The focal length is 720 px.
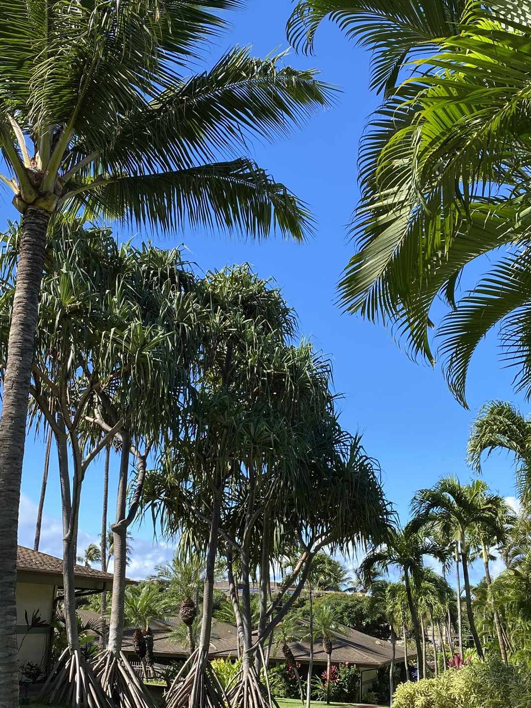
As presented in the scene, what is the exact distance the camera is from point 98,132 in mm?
8219

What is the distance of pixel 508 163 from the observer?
153 inches

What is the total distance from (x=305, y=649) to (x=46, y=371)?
3578cm

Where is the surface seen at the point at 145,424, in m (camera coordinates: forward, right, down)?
(13.89, -2.28, 1.36)

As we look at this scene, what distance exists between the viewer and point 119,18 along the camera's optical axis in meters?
7.58

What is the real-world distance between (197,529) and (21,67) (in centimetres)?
1362

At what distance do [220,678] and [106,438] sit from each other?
11.1m

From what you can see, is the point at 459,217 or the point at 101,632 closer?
the point at 459,217

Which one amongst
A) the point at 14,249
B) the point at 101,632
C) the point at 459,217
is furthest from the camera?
the point at 101,632

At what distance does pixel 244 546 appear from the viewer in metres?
18.4

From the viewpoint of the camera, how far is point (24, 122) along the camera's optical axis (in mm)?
8467

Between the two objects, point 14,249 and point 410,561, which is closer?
point 14,249

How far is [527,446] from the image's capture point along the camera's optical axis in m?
5.87

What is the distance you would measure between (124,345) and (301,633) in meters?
34.8

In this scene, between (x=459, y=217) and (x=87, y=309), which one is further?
(x=87, y=309)

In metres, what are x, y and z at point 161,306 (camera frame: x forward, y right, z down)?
(15.42, -2.20, -0.99)

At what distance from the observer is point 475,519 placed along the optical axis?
23.5 metres

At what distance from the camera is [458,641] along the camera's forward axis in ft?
213

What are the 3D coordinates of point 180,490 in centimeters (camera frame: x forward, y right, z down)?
(1832, -214, 346)

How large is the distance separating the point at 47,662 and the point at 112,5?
16.7 metres

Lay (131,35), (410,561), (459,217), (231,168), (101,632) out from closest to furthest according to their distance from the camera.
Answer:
1. (459,217)
2. (131,35)
3. (231,168)
4. (101,632)
5. (410,561)

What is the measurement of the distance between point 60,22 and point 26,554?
16036 mm

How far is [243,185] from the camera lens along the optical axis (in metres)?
9.34
